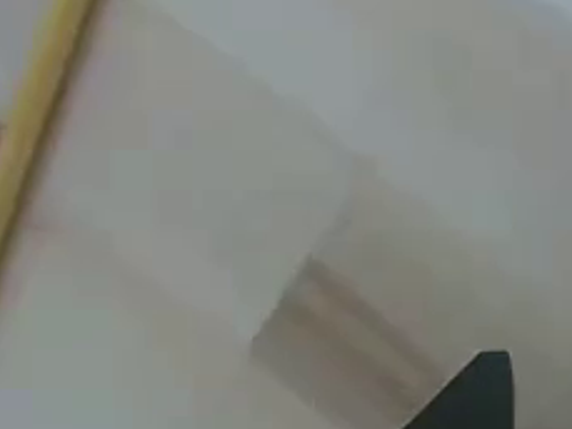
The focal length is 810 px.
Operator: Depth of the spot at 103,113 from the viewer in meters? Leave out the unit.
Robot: 0.175
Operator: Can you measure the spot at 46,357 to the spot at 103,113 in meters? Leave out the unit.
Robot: 0.051
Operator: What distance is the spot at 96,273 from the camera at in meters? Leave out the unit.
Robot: 0.175
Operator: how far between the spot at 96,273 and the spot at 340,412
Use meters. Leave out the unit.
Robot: 0.058
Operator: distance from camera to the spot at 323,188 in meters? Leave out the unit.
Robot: 0.157
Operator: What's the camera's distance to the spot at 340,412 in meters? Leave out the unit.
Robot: 0.155
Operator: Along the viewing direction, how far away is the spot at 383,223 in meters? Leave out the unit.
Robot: 0.152
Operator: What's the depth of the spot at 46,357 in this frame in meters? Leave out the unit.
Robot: 0.179
